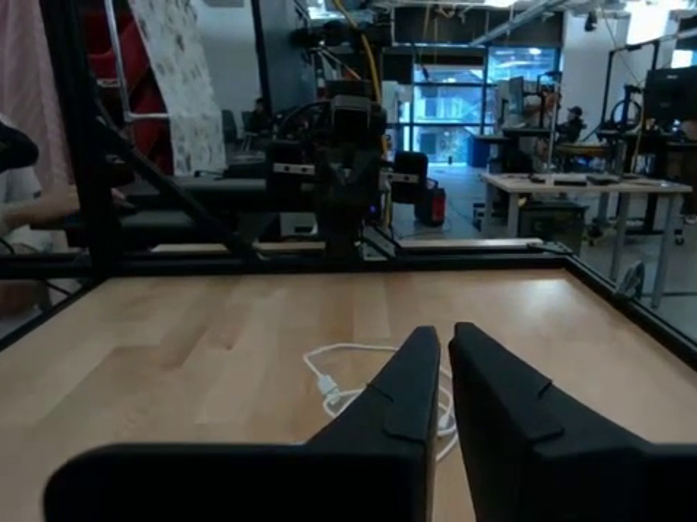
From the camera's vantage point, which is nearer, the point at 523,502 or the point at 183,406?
the point at 523,502

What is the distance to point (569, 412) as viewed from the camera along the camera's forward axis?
63 millimetres

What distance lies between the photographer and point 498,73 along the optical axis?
494.8cm

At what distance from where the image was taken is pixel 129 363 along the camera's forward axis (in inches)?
19.50

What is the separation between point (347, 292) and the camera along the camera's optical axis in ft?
2.174

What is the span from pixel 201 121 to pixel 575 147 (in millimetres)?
2708

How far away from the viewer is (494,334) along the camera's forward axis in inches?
20.73

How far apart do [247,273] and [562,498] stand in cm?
71.4

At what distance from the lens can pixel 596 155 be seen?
344.8cm

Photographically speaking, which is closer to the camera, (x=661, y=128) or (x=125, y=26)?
(x=125, y=26)

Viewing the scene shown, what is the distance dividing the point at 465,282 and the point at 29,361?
52.8cm

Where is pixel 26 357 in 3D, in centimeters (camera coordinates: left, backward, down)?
(32.4, -51.3, 9.8)

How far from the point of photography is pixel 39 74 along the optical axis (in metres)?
2.112

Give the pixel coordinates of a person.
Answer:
(18,184)

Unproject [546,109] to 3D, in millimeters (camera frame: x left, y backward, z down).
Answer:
(-1767, -4056, -1353)

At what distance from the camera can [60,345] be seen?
21.07 inches

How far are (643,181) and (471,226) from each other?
115.7 centimetres

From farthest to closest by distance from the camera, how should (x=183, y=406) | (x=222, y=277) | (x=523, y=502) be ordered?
(x=222, y=277) > (x=183, y=406) > (x=523, y=502)
